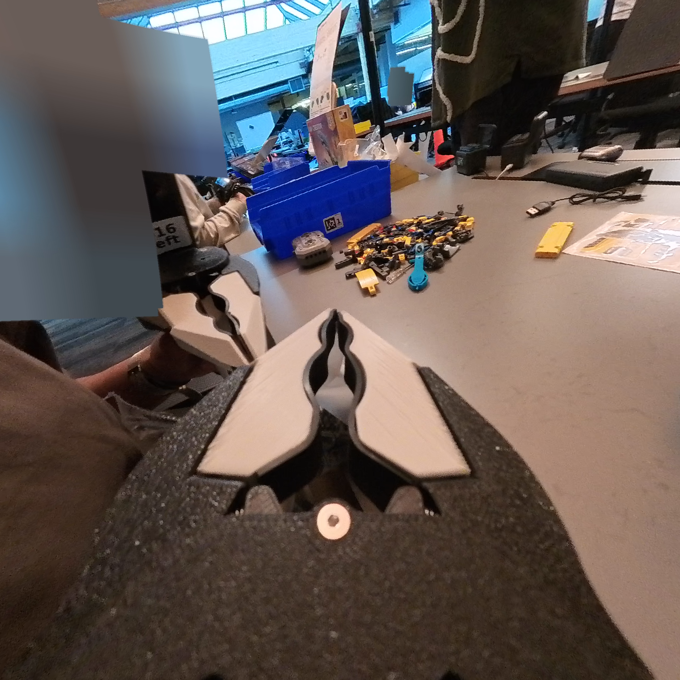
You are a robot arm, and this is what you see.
**Question:** How far back from the lens is the instruction sheet seen at (633, 243)? In m, please.
**Answer:** About 0.319 meters from the camera.

**Question:** What's the additional depth of the grey hub seen at (312, 248) compared with the surface at (291, 487)? In m, please.
**Answer:** Depth difference is 0.421 meters.

**Question:** Report the point-to-point distance between the instruction sheet seen at (633, 243) and the grey hub seen at (312, 248). In m, please.
**Answer:** ~0.415 meters

**Question:** Which object, the yellow panel seen at (554, 239) or the surface at (576, 137), has more distance to the camera?
**Answer:** The surface at (576, 137).

**Question:** Say which is nearer to the lens: the surface at (640, 204) or the surface at (281, 401).
**Answer:** The surface at (281, 401) is closest.

**Question:** Depth reading at the surface at (619, 28)? In m, please.
**Answer:** The depth is 2.283 meters.

**Question:** Tell me the distance between the camera and the surface at (456, 94). In m, please.
**Answer:** 0.820 meters, roughly.

